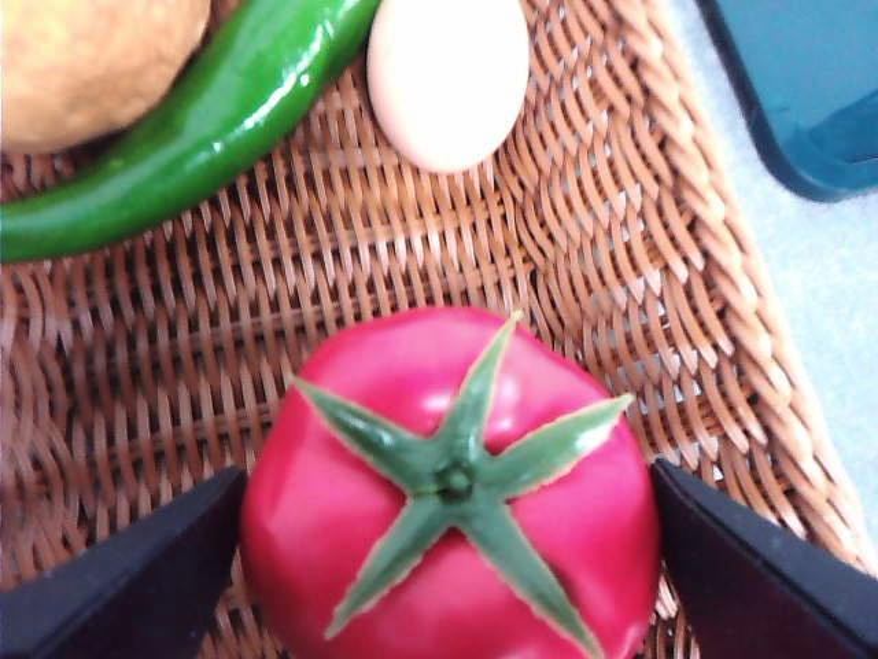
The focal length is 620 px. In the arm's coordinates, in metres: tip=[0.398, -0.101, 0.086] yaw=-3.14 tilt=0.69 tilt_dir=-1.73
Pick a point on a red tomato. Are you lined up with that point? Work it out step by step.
Red tomato: at (453, 510)
Spot straight below the gripper: (454, 480)
Gap right in the image: about -0.004 m
Gap up in the image: about -0.007 m
Image right, in the arm's axes = (cos(yaw), sin(yaw)) = (cos(-3.14), sin(-3.14)) = (-1.000, -0.002)
Image up, in the arm's axes = (-sin(yaw), cos(yaw)) = (0.002, -1.000)
Move = gap right * image right + gap up * image up = -0.004 * (-1.000, -0.002) + (-0.007) * (0.002, -1.000) = (0.004, 0.007) m
Target = tip + move = (0.398, -0.101) + (0.004, 0.007) = (0.402, -0.094) m
Length of the move = sqrt(0.004^2 + 0.007^2) = 0.008 m
Lined up (within 0.02 m)? 0.008 < 0.02, so yes
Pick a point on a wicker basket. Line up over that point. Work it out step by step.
Wicker basket: at (590, 247)
Spot straight below the gripper: (454, 480)
Gap right in the image: about 0.040 m
Gap up in the image: about 0.063 m
Image right, in the arm's axes = (cos(yaw), sin(yaw)) = (cos(-3.14), sin(-3.14)) = (-1.000, -0.002)
Image up, in the arm's axes = (-sin(yaw), cos(yaw)) = (0.002, -1.000)
Move = gap right * image right + gap up * image up = 0.040 * (-1.000, -0.002) + 0.063 * (0.002, -1.000) = (-0.040, -0.063) m
Target = tip + move = (0.398, -0.101) + (-0.040, -0.063) = (0.358, -0.164) m
Length of the move = sqrt((-0.040)^2 + (-0.063)^2) = 0.075 m
Lined up before the move (within 0.02 m)? 0.075 >= 0.02, so no
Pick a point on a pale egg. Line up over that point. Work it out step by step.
Pale egg: at (446, 76)
Spot straight below the gripper: (454, 480)
Gap right in the image: about -0.001 m
Gap up in the image: about 0.101 m
Image right, in the arm's axes = (cos(yaw), sin(yaw)) = (cos(-3.14), sin(-3.14)) = (-1.000, -0.002)
Image up, in the arm's axes = (-sin(yaw), cos(yaw)) = (0.002, -1.000)
Move = gap right * image right + gap up * image up = -0.001 * (-1.000, -0.002) + 0.101 * (0.002, -1.000) = (0.001, -0.101) m
Target = tip + move = (0.398, -0.101) + (0.001, -0.101) = (0.399, -0.202) m
Length of the move = sqrt(0.001^2 + (-0.101)^2) = 0.101 m
Lined up before the move (within 0.02 m)? 0.101 >= 0.02, so no
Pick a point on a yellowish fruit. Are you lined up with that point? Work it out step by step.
Yellowish fruit: at (89, 62)
Spot straight below the gripper: (454, 480)
Gap right in the image: about -0.078 m
Gap up in the image: about 0.083 m
Image right, in the arm's axes = (cos(yaw), sin(yaw)) = (cos(-3.14), sin(-3.14)) = (-1.000, -0.002)
Image up, in the arm's axes = (-sin(yaw), cos(yaw)) = (0.002, -1.000)
Move = gap right * image right + gap up * image up = -0.078 * (-1.000, -0.002) + 0.083 * (0.002, -1.000) = (0.078, -0.083) m
Target = tip + move = (0.398, -0.101) + (0.078, -0.083) = (0.476, -0.184) m
Length of the move = sqrt(0.078^2 + (-0.083)^2) = 0.114 m
Lined up (within 0.02 m)? 0.114 >= 0.02, so no
